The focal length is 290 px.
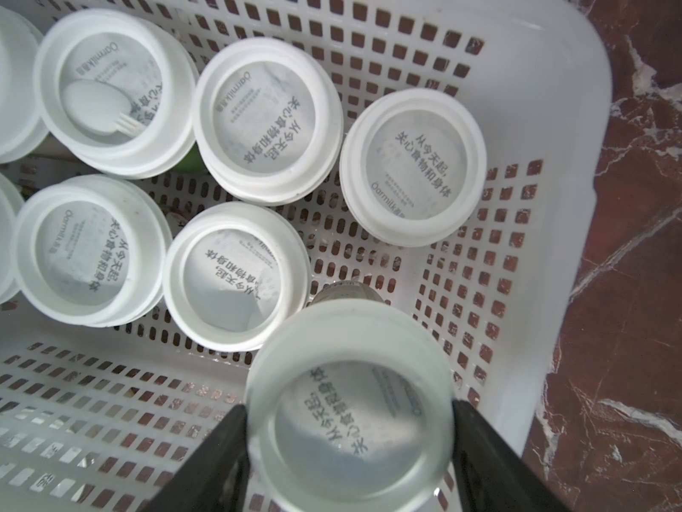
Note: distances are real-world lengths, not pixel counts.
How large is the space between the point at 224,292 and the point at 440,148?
0.128 metres

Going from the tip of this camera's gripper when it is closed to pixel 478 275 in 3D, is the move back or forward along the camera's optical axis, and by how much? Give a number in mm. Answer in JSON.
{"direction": "forward", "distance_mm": 53}

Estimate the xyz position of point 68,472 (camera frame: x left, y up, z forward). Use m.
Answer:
(0.142, -0.106, 0.159)

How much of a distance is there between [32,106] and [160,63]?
71mm

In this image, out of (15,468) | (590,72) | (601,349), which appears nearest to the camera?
(590,72)

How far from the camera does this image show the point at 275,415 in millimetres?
86

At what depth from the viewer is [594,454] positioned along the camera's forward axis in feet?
0.746

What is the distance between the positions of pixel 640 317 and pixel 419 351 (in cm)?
25.1

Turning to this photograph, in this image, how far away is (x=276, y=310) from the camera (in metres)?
0.145

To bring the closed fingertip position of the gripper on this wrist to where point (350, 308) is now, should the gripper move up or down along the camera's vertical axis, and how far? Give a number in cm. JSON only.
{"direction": "up", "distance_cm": 3.4}

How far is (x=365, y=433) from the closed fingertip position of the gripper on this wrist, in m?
0.009

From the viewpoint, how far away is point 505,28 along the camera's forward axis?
0.371ft

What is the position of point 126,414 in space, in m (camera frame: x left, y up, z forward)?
(0.137, -0.094, 0.192)

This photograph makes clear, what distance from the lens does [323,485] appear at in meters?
0.089

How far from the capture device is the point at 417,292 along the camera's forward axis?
206mm

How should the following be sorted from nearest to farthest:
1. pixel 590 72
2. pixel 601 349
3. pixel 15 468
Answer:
pixel 590 72 → pixel 15 468 → pixel 601 349

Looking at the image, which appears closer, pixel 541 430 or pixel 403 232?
pixel 403 232

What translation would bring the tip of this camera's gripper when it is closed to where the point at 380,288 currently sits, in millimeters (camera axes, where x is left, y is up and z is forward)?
(-25, 26, 125)

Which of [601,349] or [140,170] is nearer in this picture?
[140,170]

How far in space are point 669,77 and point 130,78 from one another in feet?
1.160

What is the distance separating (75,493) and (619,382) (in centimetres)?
36.4

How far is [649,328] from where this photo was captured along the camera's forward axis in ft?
0.709

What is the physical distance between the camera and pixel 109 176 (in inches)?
5.98

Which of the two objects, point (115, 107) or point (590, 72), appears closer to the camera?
point (590, 72)

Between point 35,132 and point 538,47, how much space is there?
24.0 cm

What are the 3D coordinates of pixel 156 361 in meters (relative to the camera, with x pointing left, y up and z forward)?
(0.142, -0.076, 0.230)

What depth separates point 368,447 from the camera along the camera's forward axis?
0.088 metres
